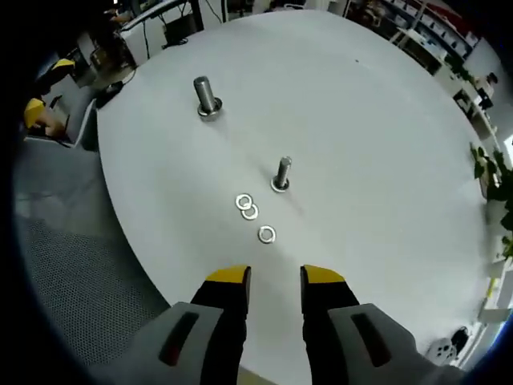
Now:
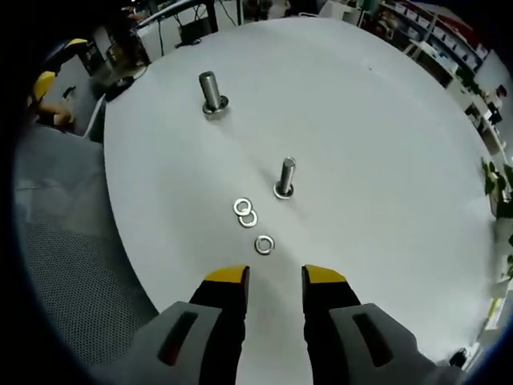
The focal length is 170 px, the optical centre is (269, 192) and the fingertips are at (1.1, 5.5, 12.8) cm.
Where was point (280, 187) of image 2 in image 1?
[277, 181]
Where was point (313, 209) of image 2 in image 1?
[307, 200]
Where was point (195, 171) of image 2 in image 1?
[195, 171]
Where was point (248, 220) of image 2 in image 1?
[249, 213]
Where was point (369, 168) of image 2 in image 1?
[359, 160]
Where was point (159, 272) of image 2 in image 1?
[165, 266]
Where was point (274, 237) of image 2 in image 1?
[275, 227]
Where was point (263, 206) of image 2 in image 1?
[262, 200]
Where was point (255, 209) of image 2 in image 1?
[255, 203]
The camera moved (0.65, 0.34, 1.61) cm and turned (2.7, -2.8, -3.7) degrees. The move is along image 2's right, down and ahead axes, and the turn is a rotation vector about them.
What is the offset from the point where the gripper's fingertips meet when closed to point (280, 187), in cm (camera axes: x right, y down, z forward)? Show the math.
In image 1: (277, 181)
Lens distortion: small
Corrected for the turn = (277, 181) rotated by (-2.7, 2.8, 3.7) degrees = (286, 190)
Shift in x = 286 − 280 = 6 px, too small to triangulate
Depth ≈ 15.9 cm
Right of the camera = (x − centre x) × depth / focal length = (280 − 269) × 15.9 / 170 = 1.0 cm
Down from the camera = (y − centre y) × depth / focal length = (187 − 192) × 15.9 / 170 = -0.5 cm
Offset = (right, down, depth) − fingertips = (1.0, -0.5, 15.9) − (1.1, 5.5, 12.8) = (-0.1, -6.0, 3.1) cm
Between the fingers? no
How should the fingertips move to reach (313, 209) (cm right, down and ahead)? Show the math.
In image 1: (307, 200)
Lens distortion: small
Corrected for the turn = (307, 200) rotated by (-2.7, 2.8, 3.7) degrees = (315, 211)
Shift in x = 315 − 313 = 2 px, too small to triangulate
Depth ≈ 16.6 cm
Right of the camera ≈ 4.4 cm
Down from the camera ≈ 1.8 cm
Offset = (right, down, depth) − fingertips = (4.4, 1.8, 16.6) − (1.1, 5.5, 12.8) = (3.3, -3.7, 3.8) cm
Between the fingers? no
